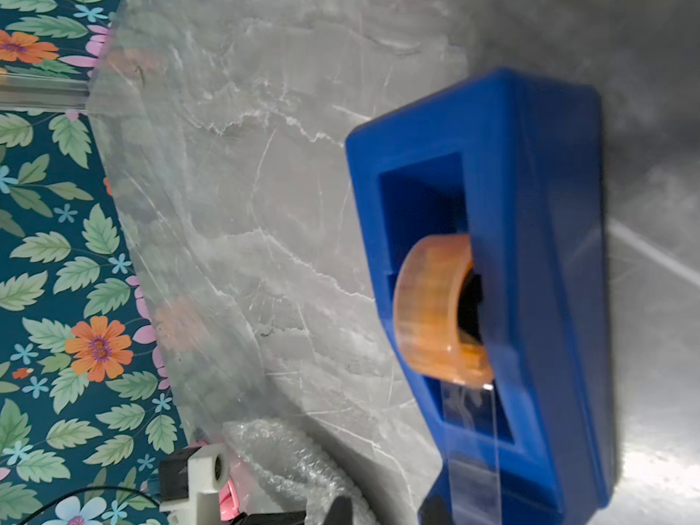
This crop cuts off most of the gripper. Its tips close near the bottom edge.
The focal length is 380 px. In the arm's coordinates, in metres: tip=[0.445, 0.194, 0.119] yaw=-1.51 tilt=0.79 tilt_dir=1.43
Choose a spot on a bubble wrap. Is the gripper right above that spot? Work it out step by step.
Bubble wrap: at (297, 472)
Spot straight below the gripper: (455, 441)
Offset right in the image ≈ -0.179 m
Offset up in the image ≈ -0.155 m
Image right, in the arm's axes = (cos(yaw), sin(yaw)) = (cos(-1.51), sin(-1.51)) = (0.061, -0.998)
Image up, in the arm's axes = (-sin(yaw), cos(yaw)) = (0.998, 0.061)
Move = offset right × image right + offset up × image up = -0.179 × (0.061, -0.998) + (-0.155) × (0.998, 0.061) = (-0.166, 0.169) m
Goal = tip + move = (0.445, 0.194) + (-0.166, 0.169) = (0.279, 0.363) m
Length of the move = √((-0.166)² + 0.169²) = 0.237 m
Lined up (within 0.02 m)? 0.237 ≥ 0.02, so no
